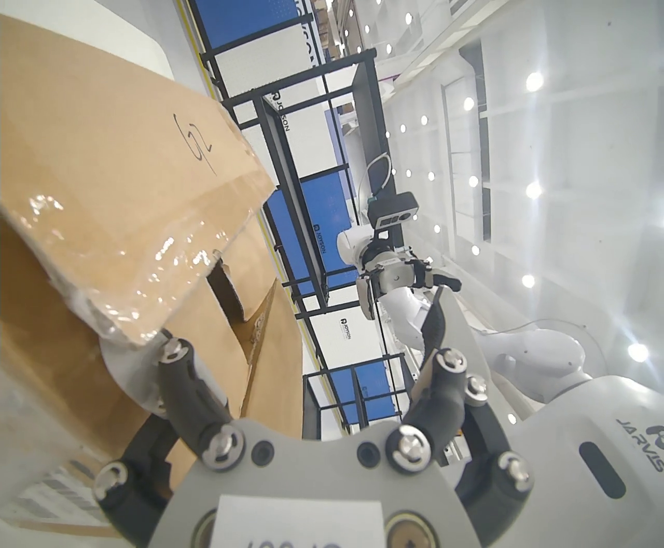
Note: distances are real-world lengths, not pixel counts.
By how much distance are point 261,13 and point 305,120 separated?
3.277ft

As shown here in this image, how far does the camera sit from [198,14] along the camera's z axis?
2.17 meters

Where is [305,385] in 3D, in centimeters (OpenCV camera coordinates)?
(-8.0, 71.6, 165.3)

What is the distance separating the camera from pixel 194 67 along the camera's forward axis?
2.13 metres

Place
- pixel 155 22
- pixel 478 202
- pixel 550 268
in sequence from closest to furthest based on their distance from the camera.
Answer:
pixel 155 22, pixel 550 268, pixel 478 202

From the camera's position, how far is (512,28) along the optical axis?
10.692 feet

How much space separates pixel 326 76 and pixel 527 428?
331.5cm

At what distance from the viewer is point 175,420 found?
0.215 feet

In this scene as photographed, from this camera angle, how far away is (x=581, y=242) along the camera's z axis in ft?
11.28

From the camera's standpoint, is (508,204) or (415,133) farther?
(415,133)

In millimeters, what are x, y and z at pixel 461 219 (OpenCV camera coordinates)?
(3128, -1271, 5284)

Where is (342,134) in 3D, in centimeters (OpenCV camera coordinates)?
(27.3, -158.0, 269.1)

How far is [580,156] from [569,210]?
77.3cm

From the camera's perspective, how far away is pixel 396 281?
385 mm

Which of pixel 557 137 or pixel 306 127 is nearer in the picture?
pixel 306 127

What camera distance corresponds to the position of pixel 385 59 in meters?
4.35

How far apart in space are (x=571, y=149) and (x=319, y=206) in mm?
3710

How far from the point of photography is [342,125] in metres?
2.90

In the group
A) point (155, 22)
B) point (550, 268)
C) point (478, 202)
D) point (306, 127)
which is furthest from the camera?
point (478, 202)

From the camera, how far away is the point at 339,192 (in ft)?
9.54

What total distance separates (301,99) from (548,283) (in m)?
4.90
